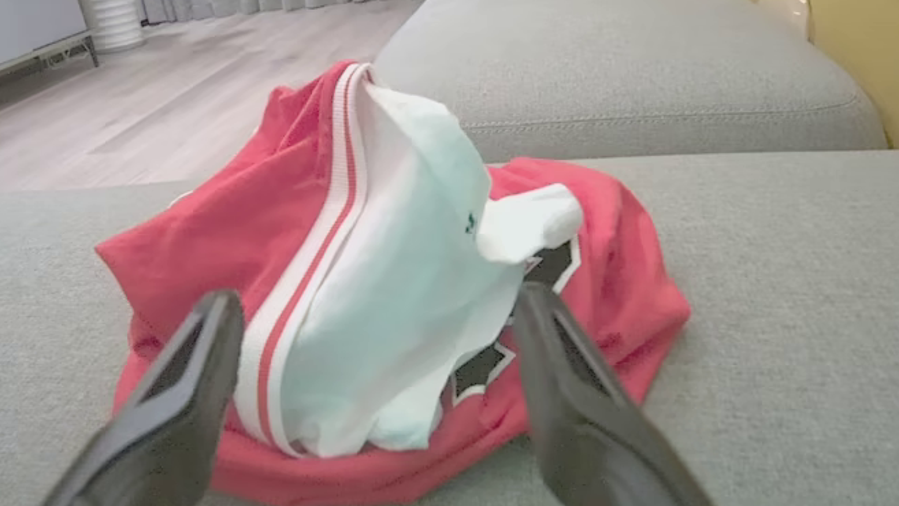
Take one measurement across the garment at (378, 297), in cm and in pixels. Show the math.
Actual size ≈ 13.8 cm
Edge pixels: (283, 89), (457, 471)
Apparent size = √((457 - 283)² + (471 - 89)²) = 420 px
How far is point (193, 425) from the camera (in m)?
0.083
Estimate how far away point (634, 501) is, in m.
0.069
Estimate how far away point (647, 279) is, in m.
0.248
